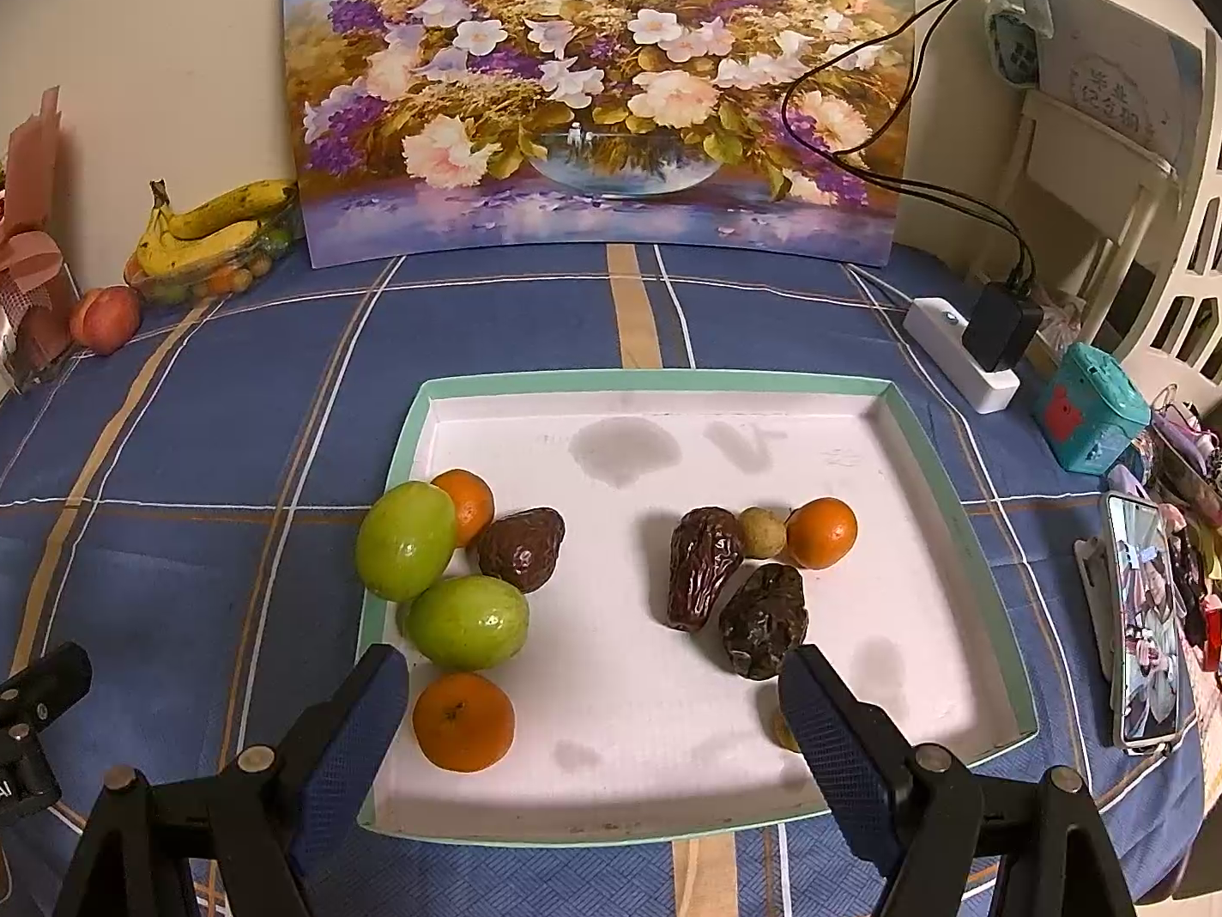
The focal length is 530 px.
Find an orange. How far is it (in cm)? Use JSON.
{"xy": [461, 719], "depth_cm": 17.2}
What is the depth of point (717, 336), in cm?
34.6
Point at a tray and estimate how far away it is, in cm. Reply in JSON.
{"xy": [642, 737], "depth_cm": 19.7}
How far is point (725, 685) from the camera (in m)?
0.210
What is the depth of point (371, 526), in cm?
19.6
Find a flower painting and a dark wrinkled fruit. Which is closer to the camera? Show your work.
Flower painting: pixel (489, 79), depth: about 32.9 cm
Dark wrinkled fruit: pixel (709, 543), depth: about 21.6 cm
Compare the depths: 21.6 < 32.9
Answer: dark wrinkled fruit
